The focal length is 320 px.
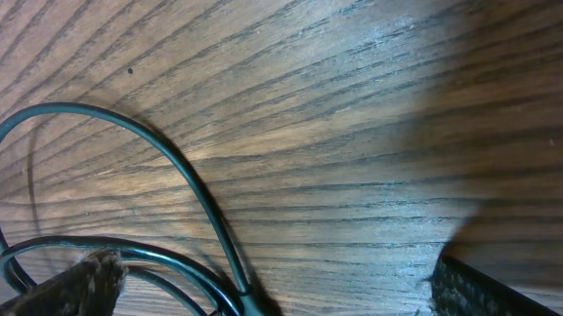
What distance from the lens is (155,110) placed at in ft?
0.38

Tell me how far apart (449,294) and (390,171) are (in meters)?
0.04

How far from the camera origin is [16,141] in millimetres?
164

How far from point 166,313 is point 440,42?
181 millimetres

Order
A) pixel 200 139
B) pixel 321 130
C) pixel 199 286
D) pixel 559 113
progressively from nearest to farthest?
pixel 559 113, pixel 321 130, pixel 200 139, pixel 199 286

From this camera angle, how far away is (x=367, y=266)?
107mm

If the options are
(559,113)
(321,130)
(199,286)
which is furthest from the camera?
(199,286)

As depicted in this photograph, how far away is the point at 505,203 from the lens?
0.08 meters

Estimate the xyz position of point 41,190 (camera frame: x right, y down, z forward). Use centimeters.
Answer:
(-13.3, 1.8, 17.4)

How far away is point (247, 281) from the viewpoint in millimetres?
134

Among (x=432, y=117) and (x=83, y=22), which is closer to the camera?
(x=432, y=117)

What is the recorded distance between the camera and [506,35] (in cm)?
6.7

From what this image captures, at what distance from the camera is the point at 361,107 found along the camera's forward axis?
0.09m

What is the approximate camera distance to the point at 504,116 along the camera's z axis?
0.241 ft

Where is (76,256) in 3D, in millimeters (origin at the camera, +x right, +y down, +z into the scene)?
(-122, 58, 188)

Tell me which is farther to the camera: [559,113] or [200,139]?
[200,139]

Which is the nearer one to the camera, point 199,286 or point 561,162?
point 561,162

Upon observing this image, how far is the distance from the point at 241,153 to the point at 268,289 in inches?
2.40

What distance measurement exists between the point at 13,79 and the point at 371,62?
0.16 meters

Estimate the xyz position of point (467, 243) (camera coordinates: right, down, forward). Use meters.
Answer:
(0.053, 0.024, 0.089)

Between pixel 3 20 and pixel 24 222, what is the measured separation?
12.9 centimetres

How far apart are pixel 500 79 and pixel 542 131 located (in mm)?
16

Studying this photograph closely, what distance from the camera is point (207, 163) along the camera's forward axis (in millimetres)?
117
